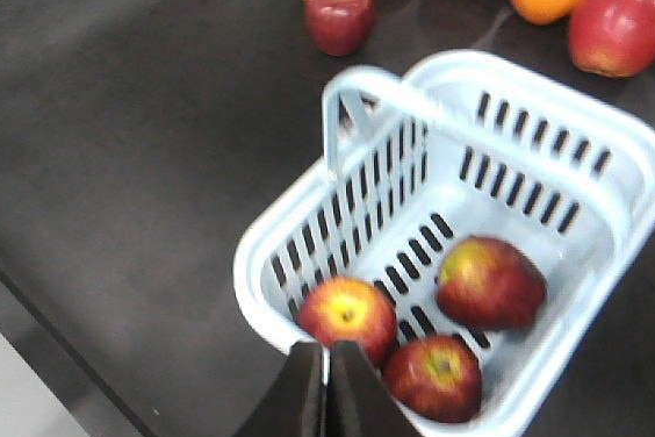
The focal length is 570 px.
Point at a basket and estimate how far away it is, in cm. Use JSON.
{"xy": [462, 156], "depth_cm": 51.5}
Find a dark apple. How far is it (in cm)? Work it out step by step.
Pixel: (344, 309)
Endpoints: (307, 298), (395, 333)
Size in the image = √((395 − 307)² + (333 − 298)²) = 95 px
Real size ≈ 7.0 cm
Depth = focal length × real size / size in the image = 570 × 7.0 / 95 = 42.0 cm
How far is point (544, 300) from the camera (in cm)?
44.8
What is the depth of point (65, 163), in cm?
60.2
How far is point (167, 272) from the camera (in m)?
0.528
